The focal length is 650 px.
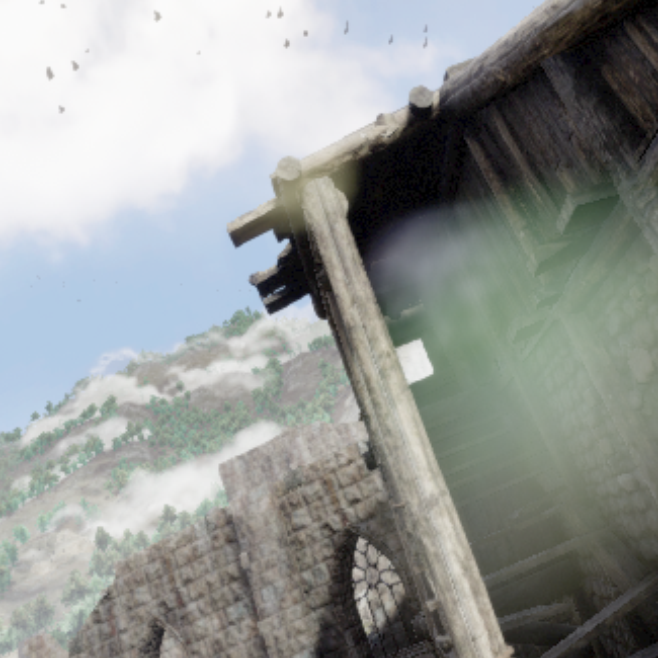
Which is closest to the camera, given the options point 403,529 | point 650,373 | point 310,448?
point 650,373

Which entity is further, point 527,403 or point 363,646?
point 363,646

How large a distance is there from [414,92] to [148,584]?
17633 millimetres

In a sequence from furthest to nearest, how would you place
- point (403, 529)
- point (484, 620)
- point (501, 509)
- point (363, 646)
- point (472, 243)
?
point (363, 646) → point (501, 509) → point (472, 243) → point (403, 529) → point (484, 620)

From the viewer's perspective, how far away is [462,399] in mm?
11073

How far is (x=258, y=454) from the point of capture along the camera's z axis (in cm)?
4304

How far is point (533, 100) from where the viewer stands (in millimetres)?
5708

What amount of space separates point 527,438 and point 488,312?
2022 millimetres

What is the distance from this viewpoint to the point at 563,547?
7.72 meters

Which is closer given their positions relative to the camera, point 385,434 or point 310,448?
point 385,434

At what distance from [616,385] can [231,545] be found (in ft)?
50.2

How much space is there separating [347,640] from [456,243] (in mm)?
11862

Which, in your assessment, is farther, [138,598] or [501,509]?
[138,598]

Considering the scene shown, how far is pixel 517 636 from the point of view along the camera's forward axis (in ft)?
40.1

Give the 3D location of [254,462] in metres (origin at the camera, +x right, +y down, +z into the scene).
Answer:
(-4.56, 7.98, 43.07)

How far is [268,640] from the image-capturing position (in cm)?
1815

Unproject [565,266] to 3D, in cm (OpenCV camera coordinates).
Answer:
(240, -66, 640)

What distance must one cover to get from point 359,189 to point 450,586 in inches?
206

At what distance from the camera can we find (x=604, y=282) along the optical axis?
571cm

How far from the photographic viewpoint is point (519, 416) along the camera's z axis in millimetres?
10296

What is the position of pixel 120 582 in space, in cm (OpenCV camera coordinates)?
(-610, 724, 2112)

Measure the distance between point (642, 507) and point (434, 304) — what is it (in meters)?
5.53

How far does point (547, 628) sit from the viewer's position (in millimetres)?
12229
